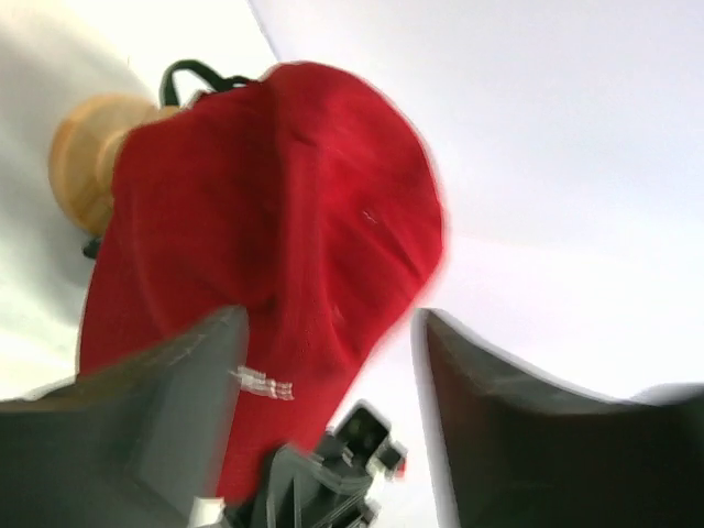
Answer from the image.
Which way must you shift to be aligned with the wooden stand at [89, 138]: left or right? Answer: left
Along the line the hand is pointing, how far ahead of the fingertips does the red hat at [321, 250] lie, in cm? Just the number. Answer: 3.9
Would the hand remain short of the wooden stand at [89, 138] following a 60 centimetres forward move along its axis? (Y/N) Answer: N
